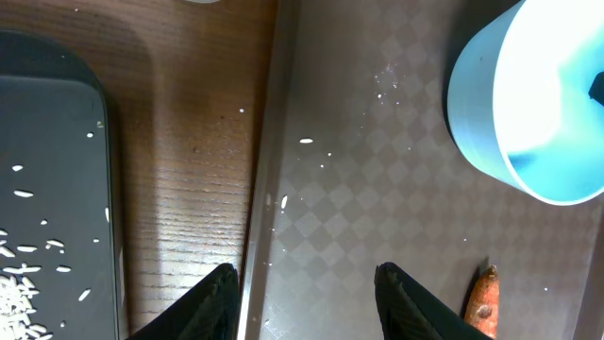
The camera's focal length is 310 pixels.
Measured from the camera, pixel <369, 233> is 18.8 cm away.
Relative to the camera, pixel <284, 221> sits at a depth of 17.1 cm.
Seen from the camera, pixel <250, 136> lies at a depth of 16.2 cm.
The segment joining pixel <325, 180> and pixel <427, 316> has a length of 11.7 cm.
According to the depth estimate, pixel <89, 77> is 13.7 cm from the camera.
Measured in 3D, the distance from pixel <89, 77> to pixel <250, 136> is 7.7 cm.
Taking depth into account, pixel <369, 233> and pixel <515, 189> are 11.8 cm apart.
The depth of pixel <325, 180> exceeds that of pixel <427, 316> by 11.4 cm.
